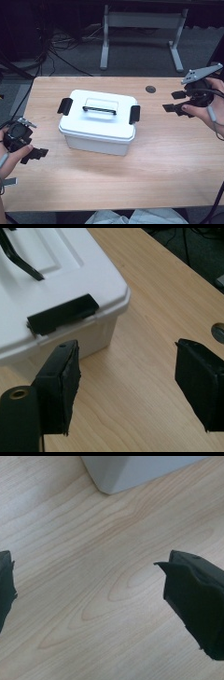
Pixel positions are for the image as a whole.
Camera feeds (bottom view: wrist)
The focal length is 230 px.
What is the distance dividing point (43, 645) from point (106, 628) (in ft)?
0.200

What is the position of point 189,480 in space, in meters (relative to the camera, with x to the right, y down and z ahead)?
(0.079, -0.091, 0.252)

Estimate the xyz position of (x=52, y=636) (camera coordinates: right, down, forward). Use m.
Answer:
(-0.055, 0.064, 0.203)

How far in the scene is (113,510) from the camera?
23.0cm

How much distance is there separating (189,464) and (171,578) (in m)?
0.192

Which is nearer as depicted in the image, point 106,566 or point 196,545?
point 106,566

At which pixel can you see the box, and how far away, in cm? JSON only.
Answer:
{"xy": [143, 463], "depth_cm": 18.9}

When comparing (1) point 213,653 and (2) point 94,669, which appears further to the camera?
(2) point 94,669

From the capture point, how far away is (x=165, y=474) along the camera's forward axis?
9.63 inches

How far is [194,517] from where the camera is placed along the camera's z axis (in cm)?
24.8

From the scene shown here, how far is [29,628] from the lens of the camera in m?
0.199

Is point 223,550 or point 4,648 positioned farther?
point 223,550

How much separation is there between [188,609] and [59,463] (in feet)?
0.645

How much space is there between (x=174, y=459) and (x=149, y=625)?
0.154 meters

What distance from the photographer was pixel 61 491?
0.725 ft

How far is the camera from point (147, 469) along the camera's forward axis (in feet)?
0.679

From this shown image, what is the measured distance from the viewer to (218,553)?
24.9 cm

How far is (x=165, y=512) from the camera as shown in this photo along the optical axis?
242 mm
